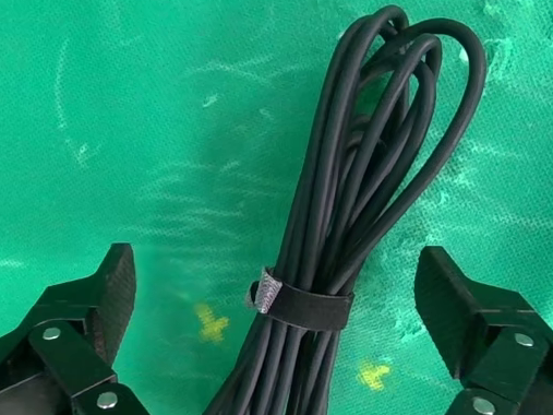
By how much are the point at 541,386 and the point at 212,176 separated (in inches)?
4.47

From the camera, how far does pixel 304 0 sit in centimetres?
15.6

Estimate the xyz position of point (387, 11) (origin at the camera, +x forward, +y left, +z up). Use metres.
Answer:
(0.139, -0.031, 0.055)

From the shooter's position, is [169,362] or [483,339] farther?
[169,362]

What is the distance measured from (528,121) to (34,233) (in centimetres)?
17.7

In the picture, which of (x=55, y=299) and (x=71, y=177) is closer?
(x=55, y=299)

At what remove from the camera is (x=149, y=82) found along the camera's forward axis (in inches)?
6.36

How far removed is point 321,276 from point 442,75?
0.250 feet

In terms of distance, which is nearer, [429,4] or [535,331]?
[535,331]

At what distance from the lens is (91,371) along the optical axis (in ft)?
0.297

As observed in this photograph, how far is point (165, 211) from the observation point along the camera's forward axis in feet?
0.555

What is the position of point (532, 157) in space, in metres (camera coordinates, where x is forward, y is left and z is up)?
(0.163, -0.085, 0.016)

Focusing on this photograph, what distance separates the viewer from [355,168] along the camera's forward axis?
0.143 m

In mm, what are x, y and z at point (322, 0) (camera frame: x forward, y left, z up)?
(156, -14, 66)

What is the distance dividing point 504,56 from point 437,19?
0.030 metres

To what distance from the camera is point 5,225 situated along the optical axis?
17.1 cm

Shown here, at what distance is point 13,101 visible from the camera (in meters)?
0.164

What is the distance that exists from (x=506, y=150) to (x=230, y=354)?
121 mm

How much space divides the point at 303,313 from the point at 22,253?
0.360 ft

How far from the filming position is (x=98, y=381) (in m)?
0.088

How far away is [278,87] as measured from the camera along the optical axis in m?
0.161
